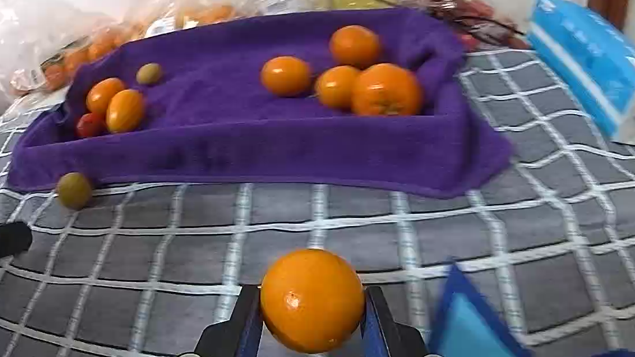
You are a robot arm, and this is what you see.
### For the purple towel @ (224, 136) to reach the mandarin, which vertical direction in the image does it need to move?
Down

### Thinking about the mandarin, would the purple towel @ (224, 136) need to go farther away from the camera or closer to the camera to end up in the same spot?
Closer

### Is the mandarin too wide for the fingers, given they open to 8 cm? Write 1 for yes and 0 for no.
0

